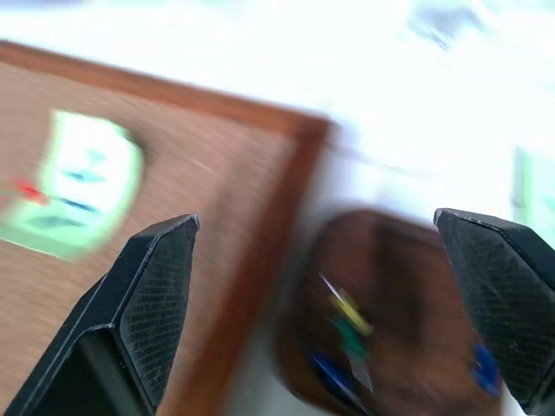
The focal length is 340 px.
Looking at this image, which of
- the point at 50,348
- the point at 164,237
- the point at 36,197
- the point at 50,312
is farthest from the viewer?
the point at 36,197

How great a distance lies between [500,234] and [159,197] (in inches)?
5.91

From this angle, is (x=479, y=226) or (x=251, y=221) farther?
(x=251, y=221)

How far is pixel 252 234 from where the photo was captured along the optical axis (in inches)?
6.41

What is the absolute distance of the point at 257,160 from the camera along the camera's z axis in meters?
0.187

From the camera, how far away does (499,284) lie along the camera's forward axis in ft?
0.241

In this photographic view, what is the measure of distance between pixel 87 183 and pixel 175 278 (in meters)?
0.130

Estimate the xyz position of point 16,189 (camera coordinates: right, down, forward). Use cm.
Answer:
(-13.9, -1.0, 18.3)

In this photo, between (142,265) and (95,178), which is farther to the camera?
(95,178)

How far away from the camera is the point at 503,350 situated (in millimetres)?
73

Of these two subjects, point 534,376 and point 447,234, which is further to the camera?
point 447,234

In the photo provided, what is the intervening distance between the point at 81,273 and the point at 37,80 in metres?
0.156

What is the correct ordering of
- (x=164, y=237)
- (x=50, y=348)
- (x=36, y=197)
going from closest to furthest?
(x=50, y=348) → (x=164, y=237) → (x=36, y=197)

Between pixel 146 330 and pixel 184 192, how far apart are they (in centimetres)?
11.9

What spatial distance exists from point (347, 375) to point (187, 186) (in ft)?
0.382

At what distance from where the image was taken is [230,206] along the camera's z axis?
17.2cm

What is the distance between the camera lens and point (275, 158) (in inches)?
7.37

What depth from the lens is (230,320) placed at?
14.2cm

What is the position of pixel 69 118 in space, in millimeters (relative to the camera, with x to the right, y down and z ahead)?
(-124, -55, 206)

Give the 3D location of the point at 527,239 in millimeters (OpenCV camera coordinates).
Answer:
(54, 7, 71)

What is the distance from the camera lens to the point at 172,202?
0.575ft

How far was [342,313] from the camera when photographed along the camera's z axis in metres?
0.145
